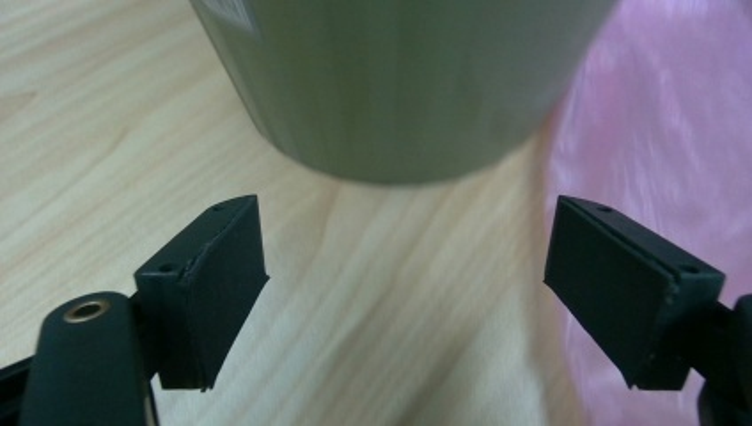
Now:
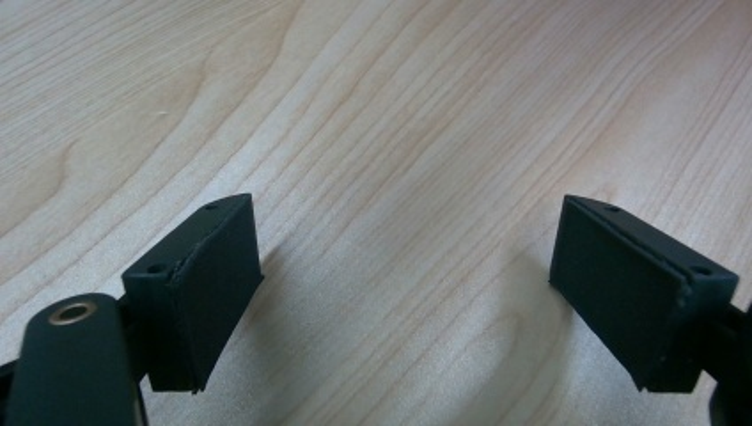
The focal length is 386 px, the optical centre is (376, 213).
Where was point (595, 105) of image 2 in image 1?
hidden
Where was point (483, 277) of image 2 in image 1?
out of view
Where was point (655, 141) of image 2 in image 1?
hidden
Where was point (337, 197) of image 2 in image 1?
[381, 404]
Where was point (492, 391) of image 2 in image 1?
out of view
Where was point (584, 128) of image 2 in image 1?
hidden
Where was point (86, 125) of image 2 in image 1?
hidden
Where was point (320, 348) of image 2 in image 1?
out of view
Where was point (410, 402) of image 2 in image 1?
out of view
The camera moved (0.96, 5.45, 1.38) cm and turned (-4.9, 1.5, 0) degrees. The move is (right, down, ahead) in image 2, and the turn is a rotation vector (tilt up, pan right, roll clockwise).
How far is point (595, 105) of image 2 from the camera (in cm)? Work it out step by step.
Match in image 1: hidden, so can't triangulate
Estimated depth ~ 12.8 cm
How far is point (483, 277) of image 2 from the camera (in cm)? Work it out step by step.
Match in image 1: out of view, so can't triangulate
Estimated depth ~ 10.2 cm
